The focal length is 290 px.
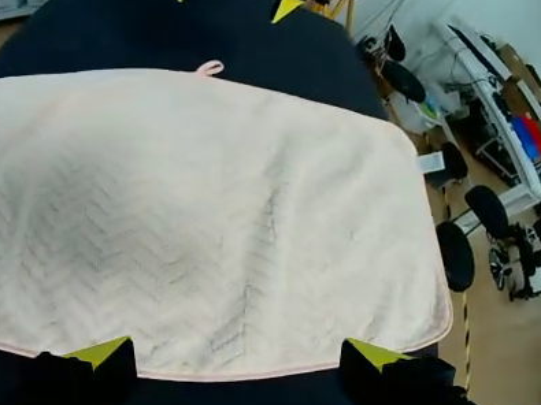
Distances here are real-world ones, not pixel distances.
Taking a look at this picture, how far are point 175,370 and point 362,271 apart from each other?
0.694ft

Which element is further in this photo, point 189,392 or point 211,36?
point 211,36

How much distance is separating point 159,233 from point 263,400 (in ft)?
0.573

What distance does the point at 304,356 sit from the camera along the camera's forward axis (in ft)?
0.762

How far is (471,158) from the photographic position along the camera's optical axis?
2.234 metres

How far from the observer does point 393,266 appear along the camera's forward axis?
1.039 ft

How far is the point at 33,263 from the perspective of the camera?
0.183m

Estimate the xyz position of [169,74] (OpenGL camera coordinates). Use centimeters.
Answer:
(-12.4, 16.9, -32.9)

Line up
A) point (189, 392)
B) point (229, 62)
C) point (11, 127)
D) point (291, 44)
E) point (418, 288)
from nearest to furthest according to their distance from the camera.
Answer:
point (189, 392) → point (11, 127) → point (418, 288) → point (229, 62) → point (291, 44)

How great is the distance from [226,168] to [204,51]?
214mm

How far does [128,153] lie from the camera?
0.866ft

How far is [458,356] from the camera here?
3.905 feet

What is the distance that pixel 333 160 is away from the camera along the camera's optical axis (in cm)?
35.2

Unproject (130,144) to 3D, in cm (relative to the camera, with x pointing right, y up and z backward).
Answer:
(-14.1, 6.4, -27.0)

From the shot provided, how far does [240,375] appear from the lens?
0.673ft

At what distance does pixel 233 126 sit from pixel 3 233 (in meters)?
0.270

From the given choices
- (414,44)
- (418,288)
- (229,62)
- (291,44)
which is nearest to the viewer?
(418,288)

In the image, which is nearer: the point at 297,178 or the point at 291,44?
the point at 297,178

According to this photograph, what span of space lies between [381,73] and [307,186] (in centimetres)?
132.1

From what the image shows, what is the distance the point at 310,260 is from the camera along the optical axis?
27.8 centimetres

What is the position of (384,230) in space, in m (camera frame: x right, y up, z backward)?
(0.140, -0.030, -0.334)

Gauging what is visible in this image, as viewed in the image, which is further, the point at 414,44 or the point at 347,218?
the point at 414,44

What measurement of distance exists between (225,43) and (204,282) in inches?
14.39
